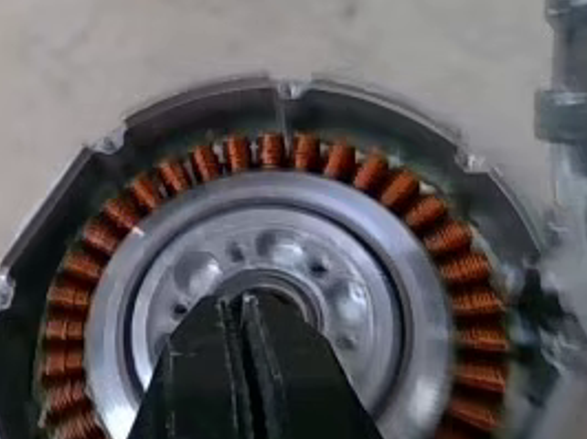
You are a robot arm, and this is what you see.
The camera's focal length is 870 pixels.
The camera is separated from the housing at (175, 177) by 155 mm.
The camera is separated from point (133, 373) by 137 mm.
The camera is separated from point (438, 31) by 192 mm.
